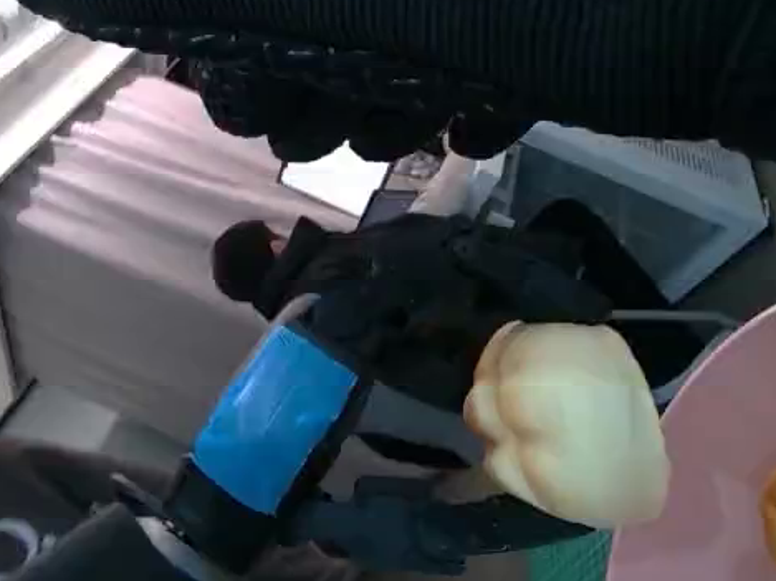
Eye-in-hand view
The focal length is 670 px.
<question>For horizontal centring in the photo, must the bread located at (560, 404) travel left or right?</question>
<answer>left</answer>
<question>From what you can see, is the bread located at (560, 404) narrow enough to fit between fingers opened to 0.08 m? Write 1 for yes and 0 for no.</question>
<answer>1</answer>
